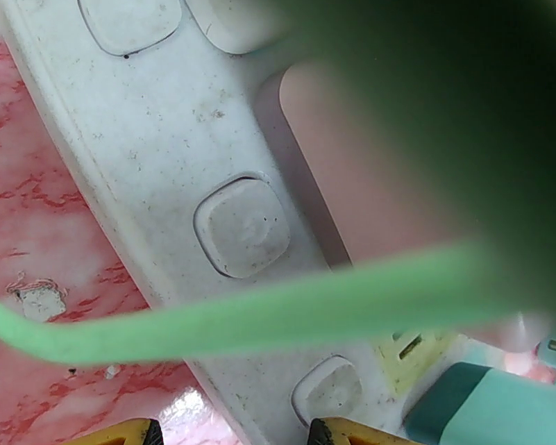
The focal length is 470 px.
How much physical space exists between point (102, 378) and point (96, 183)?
51 mm

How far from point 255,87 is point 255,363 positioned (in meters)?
0.051

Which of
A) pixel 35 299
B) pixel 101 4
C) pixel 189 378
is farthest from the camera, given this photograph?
pixel 189 378

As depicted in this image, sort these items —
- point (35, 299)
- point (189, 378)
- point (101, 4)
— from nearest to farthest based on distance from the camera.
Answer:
point (101, 4)
point (35, 299)
point (189, 378)

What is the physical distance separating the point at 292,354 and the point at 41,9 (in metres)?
0.078

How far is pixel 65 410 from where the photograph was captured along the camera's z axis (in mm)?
95

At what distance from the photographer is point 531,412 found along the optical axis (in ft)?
0.289

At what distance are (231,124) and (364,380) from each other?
6.1 cm

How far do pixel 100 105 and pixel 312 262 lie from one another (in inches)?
1.92

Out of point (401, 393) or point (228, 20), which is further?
point (401, 393)

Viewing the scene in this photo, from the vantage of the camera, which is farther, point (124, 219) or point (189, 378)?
point (189, 378)

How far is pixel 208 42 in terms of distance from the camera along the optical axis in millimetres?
80

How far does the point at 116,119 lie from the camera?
0.074m

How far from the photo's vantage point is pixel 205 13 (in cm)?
7.7

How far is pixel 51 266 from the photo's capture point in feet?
0.300

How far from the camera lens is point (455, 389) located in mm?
108

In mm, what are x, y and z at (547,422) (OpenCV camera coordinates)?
(60, 44, 82)

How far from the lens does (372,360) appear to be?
0.324 feet

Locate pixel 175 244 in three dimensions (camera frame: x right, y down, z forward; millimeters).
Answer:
(-17, 4, 79)

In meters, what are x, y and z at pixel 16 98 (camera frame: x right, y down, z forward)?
(-0.054, -0.026, 0.084)

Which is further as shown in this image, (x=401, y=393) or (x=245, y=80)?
(x=401, y=393)

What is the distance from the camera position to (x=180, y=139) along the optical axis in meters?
0.080

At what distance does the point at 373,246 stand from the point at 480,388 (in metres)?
0.058
